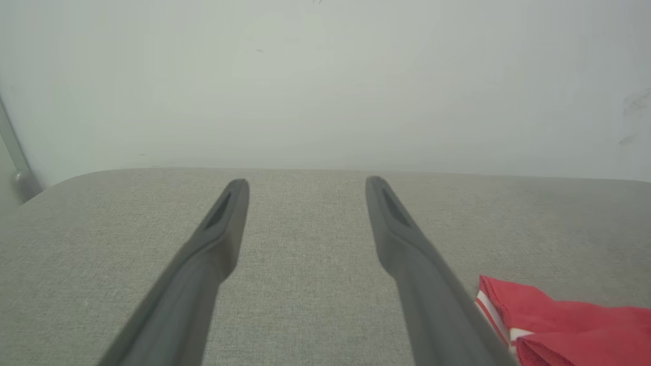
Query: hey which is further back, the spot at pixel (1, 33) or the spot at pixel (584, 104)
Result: the spot at pixel (584, 104)
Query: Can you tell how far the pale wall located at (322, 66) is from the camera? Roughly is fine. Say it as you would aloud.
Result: twenty-two inches
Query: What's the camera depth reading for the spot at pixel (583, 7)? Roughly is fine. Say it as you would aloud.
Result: twenty-one inches
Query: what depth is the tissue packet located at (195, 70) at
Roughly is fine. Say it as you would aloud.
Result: no tissue packet in this image
